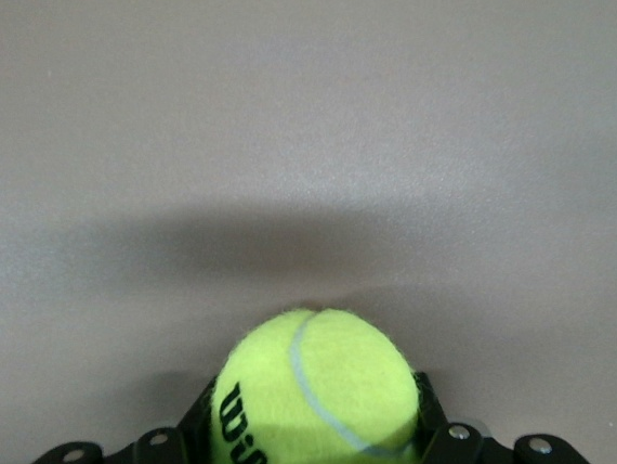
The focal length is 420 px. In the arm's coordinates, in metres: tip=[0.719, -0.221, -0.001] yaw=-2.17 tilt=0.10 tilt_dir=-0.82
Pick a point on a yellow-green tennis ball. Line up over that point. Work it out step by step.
Yellow-green tennis ball: pixel (314, 409)
Where the gripper would land: (321, 396)
Gap right in the image ≈ 0.001 m
Gap up in the image ≈ 0.015 m, ignoring height (the point only appears below the landing spot because of the viewpoint)
Image right, in the arm's axes = (cos(yaw), sin(yaw)) = (cos(-2.17), sin(-2.17)) = (-0.564, -0.826)
Image up, in the arm's axes = (-sin(yaw), cos(yaw)) = (0.826, -0.564)
Move = gap right * image right + gap up * image up = 0.001 * (-0.564, -0.826) + 0.015 * (0.826, -0.564) = (0.012, -0.009) m
New position = tip + move = (0.719, -0.221) + (0.012, -0.009) = (0.731, -0.230) m
Distance to move = sqrt(0.012^2 + (-0.009)^2) = 0.015 m
Lined up before the move (within 0.02 m)? 0.015 < 0.02, so yes
